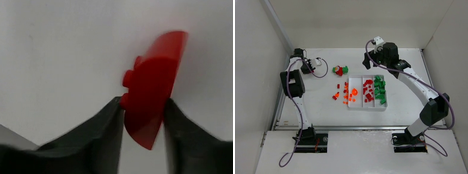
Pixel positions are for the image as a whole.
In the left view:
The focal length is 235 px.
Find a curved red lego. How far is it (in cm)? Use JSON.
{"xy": [154, 87], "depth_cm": 11.3}
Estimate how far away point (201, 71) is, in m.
0.134
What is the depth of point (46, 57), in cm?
16.6
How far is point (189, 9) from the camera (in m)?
0.117
